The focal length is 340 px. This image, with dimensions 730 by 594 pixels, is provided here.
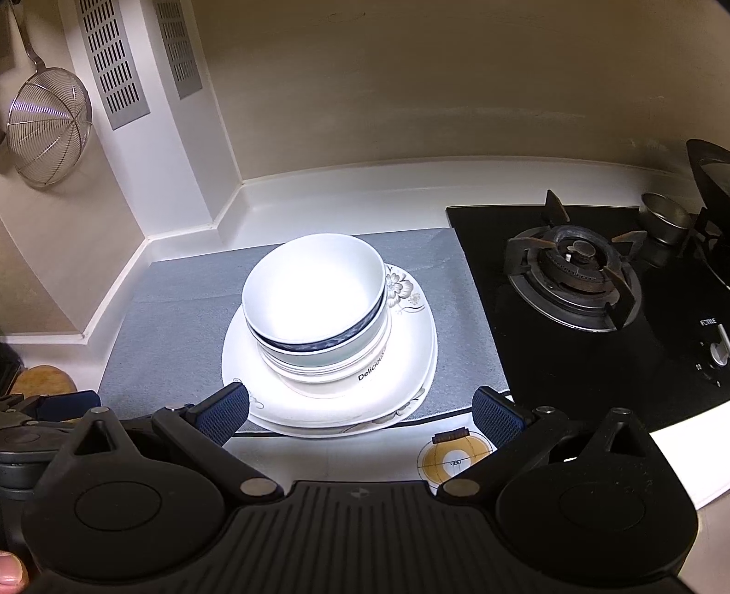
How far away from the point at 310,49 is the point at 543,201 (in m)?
0.466

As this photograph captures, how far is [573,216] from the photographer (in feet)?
1.638

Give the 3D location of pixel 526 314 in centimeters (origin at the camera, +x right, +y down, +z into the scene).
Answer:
(18.6, 1.9, 36.8)

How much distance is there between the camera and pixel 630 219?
0.483 m

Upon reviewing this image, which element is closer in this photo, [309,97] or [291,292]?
[291,292]

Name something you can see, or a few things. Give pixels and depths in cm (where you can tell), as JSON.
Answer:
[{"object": "grey mat", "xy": [179, 292], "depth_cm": 45.6}, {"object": "black gas hob", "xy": [576, 269], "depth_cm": 35.7}, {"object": "wire strainer", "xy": [46, 131]}, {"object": "dark pan", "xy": [706, 180]}, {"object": "small metal cup", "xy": [663, 218]}]

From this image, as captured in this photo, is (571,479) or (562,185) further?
(562,185)

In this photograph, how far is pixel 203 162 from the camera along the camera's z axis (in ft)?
1.531

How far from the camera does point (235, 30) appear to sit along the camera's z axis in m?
0.403

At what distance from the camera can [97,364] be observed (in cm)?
38.1

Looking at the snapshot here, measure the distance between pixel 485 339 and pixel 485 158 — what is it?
15.08 inches

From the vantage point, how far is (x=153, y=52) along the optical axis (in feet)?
1.001

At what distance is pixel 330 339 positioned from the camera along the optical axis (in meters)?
0.236

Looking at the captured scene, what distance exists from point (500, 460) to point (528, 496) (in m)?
0.015

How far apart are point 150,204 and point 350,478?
1.627 feet

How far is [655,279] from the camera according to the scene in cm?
37.7

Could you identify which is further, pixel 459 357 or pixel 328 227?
pixel 328 227

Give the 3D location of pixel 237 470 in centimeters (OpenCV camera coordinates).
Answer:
(-2.7, 3.6, 6.2)
